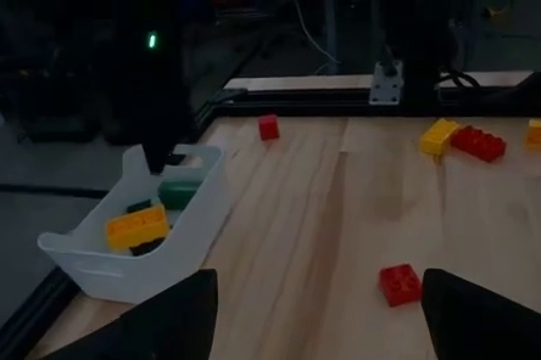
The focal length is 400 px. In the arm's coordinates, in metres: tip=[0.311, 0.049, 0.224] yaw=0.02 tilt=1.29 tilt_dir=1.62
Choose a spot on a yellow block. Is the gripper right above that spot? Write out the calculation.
Yellow block: at (139, 226)
Going straight down, the gripper lands: below the image
Gap right in the image ≈ -0.190 m
Gap up in the image ≈ 0.260 m
Image right, in the arm's axes = (cos(yaw), sin(yaw)) = (cos(0.02), sin(0.02)) = (1.000, 0.020)
Image up, in the arm's axes = (-sin(yaw), cos(yaw)) = (-0.020, 1.000)
Move = gap right × image right + gap up × image up = -0.190 × (1.000, 0.020) + 0.260 × (-0.020, 1.000) = (-0.195, 0.256) m
New position = tip + move = (0.311, 0.049) + (-0.195, 0.256) = (0.116, 0.305) m
Length of the move = √((-0.195)² + 0.256²) = 0.322 m
Lined up (within 0.02 m)? 0.322 ≥ 0.02, so no
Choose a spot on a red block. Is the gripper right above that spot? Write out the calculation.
Red block: at (400, 285)
Going straight down, the gripper lands: below the image
Gap right in the image ≈ 0.071 m
Gap up in the image ≈ 0.185 m
Image right, in the arm's axes = (cos(yaw), sin(yaw)) = (cos(0.02), sin(0.02)) = (1.000, 0.020)
Image up, in the arm's axes = (-sin(yaw), cos(yaw)) = (-0.020, 1.000)
Move = gap right × image right + gap up × image up = 0.071 × (1.000, 0.020) + 0.185 × (-0.020, 1.000) = (0.067, 0.186) m
New position = tip + move = (0.311, 0.049) + (0.067, 0.186) = (0.378, 0.235) m
Length of the move = √(0.067² + 0.186²) = 0.198 m
Lined up (within 0.02 m)? 0.198 ≥ 0.02, so no
